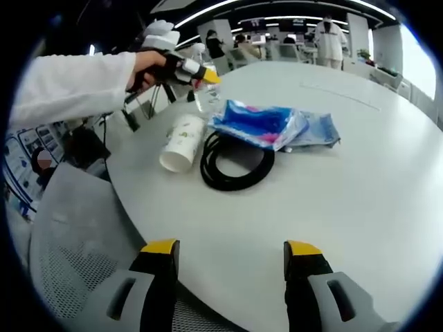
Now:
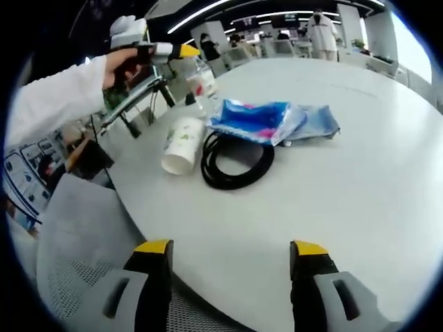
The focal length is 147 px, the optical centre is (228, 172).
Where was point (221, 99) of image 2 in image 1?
[225, 99]
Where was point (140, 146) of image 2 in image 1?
[138, 140]
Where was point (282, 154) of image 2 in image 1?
[282, 159]
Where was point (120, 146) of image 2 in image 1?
[117, 137]
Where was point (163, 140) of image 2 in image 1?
[162, 135]
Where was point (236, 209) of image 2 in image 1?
[234, 211]
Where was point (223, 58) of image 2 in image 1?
[228, 57]
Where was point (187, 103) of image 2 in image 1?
[188, 100]
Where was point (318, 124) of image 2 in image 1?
[319, 133]
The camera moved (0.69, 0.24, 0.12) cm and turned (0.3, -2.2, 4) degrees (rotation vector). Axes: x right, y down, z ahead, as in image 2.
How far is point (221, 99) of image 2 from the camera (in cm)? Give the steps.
In image 1: (225, 99)
Lens distortion: too large to triangulate
Depth by eye: about 40.8 cm
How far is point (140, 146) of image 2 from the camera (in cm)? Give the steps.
In image 1: (138, 140)
Lens distortion: too large to triangulate
Depth by eye: about 39.2 cm
